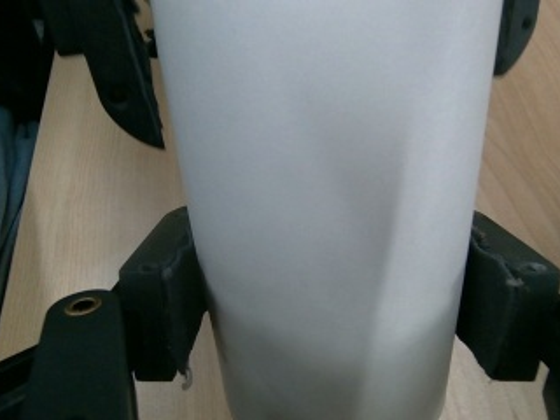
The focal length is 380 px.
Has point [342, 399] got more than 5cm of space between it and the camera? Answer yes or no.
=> yes
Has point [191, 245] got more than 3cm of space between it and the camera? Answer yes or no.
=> yes
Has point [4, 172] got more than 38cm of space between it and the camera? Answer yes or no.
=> no
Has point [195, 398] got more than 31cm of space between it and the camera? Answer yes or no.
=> no
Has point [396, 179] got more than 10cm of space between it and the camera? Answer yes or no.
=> no
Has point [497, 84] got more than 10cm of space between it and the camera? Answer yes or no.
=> yes
